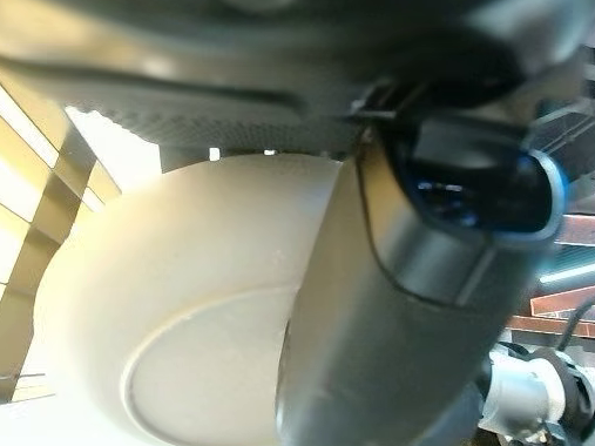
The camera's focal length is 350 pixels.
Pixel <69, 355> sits 9.9 centimeters from the camera.
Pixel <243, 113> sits 6.8 centimeters from the camera.
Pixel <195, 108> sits 6.8 centimeters from the camera.
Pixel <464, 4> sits 5.1 centimeters from the camera.
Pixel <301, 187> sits 9.3 centimeters from the camera.
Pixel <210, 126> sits 7.6 centimeters from the camera.
